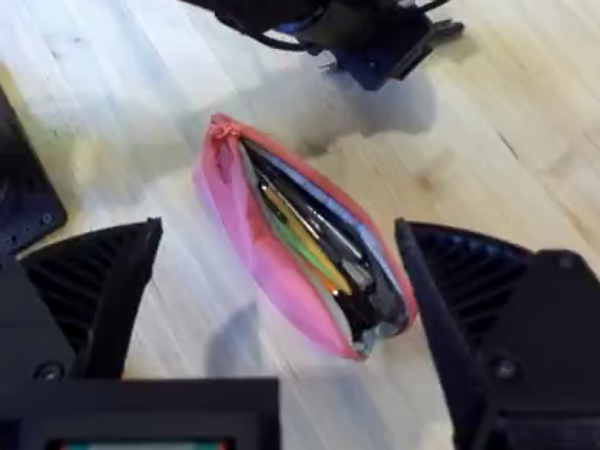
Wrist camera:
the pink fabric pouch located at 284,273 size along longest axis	8.6in
